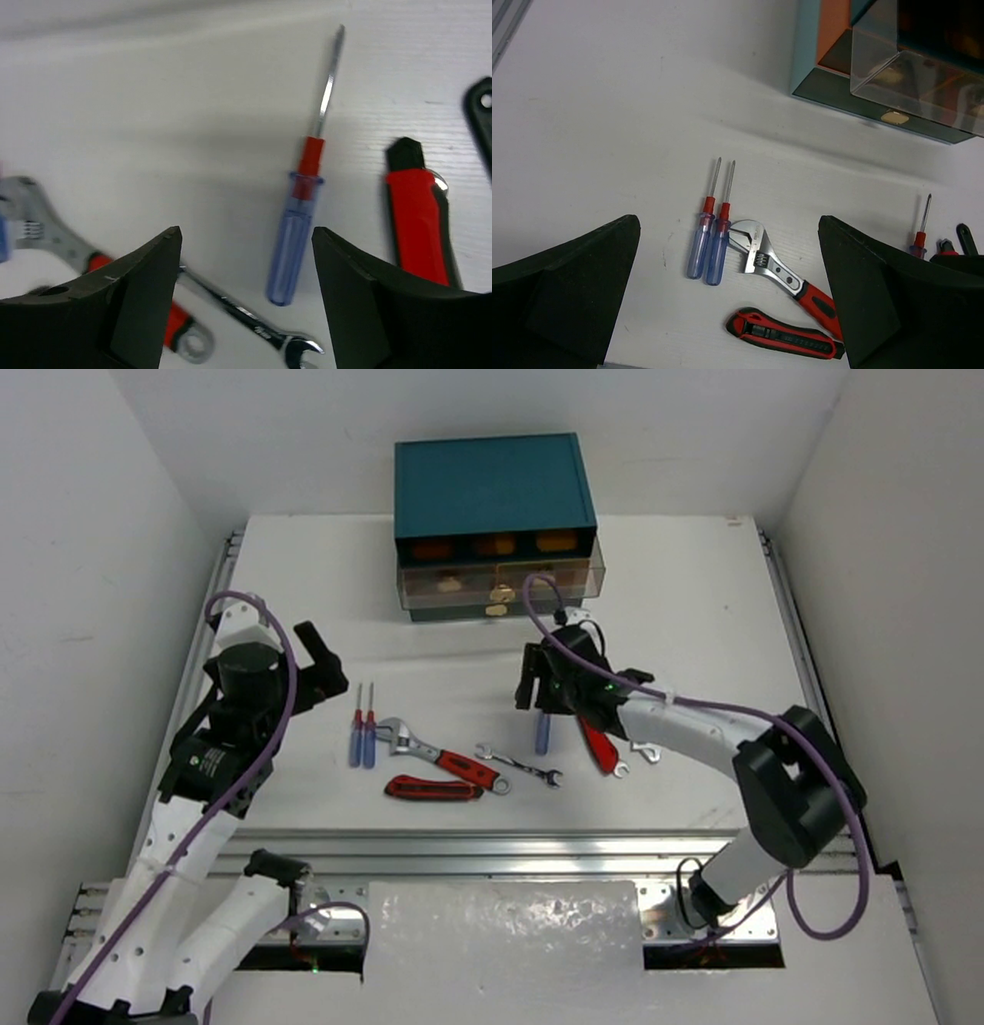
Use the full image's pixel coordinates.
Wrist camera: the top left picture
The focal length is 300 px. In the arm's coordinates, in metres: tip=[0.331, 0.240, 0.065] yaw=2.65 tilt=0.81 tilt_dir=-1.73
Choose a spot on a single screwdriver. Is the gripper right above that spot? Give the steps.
Single screwdriver: at (296, 230)
Going straight down, the gripper lands at: (279, 210)
Gap right in the picture ~ 0.014 m
Gap up in the picture ~ -0.011 m
Picture right, in the arm's axes = (cos(yaw), sin(yaw)) = (cos(2.65), sin(2.65)) = (-0.882, 0.472)
Picture up, in the arm's axes = (-sin(yaw), cos(yaw)) = (-0.472, -0.882)
Move = gap right * picture right + gap up * picture up = 0.014 * (-0.882, 0.472) + (-0.011) * (-0.472, -0.882) = (-0.007, 0.016) m
New position = tip + move = (0.331, 0.240) + (-0.007, 0.016) = (0.324, 0.256) m
Length of the move = sqrt((-0.007)**2 + 0.016**2) = 0.017 m
Lined up (within 0.02 m)? 0.017 < 0.02, so yes
